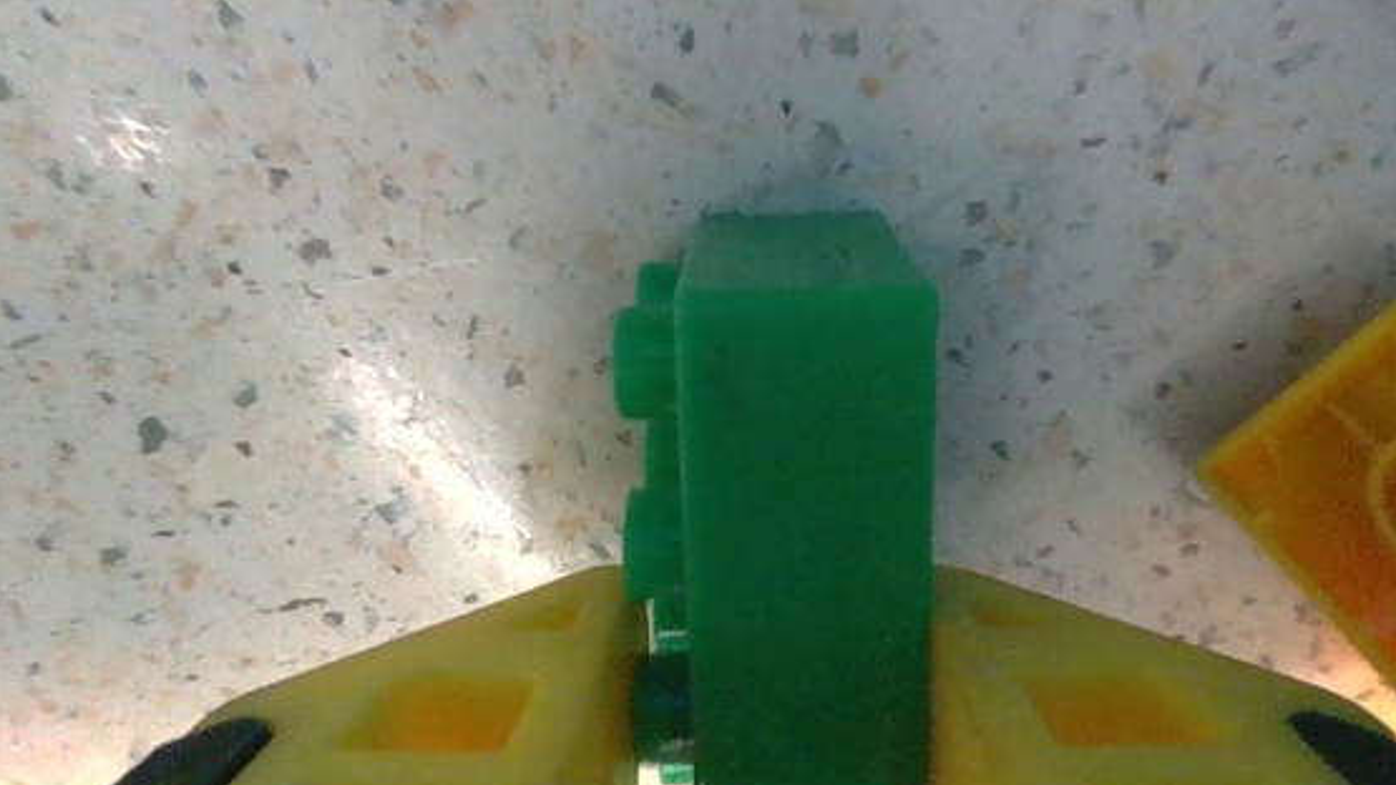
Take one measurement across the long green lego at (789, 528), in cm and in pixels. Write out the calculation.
Physical size ≈ 2.4 cm
Endpoints: (625, 528), (929, 528)
Size in pixels = 929 - 625 = 304 px
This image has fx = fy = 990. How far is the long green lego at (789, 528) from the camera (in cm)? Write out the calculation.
Depth = focal length × physical size / size in pixels = 990 × 2.4 / 304 = 7.8 cm
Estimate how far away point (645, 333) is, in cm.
7.9
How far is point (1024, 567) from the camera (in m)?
0.110
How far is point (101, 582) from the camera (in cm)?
11.0
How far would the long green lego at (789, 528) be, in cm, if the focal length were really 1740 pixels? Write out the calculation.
Depth = focal length × physical size / size in pixels = 1740 × 2.4 / 304 = 13.7 cm
